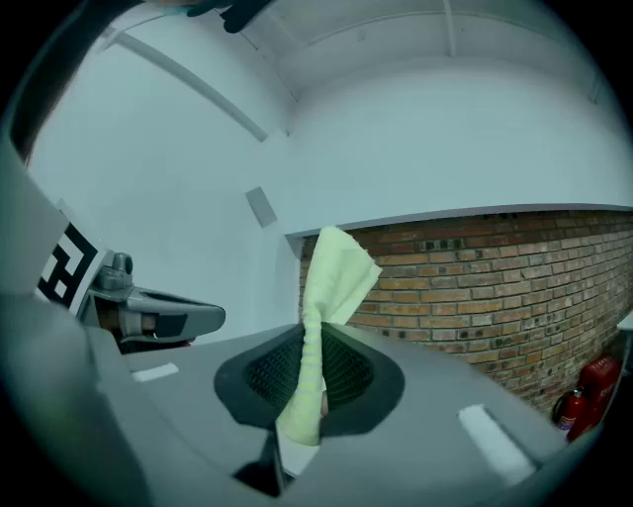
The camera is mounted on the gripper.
The surface at (231, 164) is more remote from the camera than the surface at (215, 319) by 61.1 centimetres.
From the lens, the surface at (391, 273) is about 66.7 centimetres away.
In this image, the depth of the surface at (364, 349) is roughly 6.8 centimetres.
Along the camera's viewing axis, the surface at (259, 350) is 6.4 centimetres out.
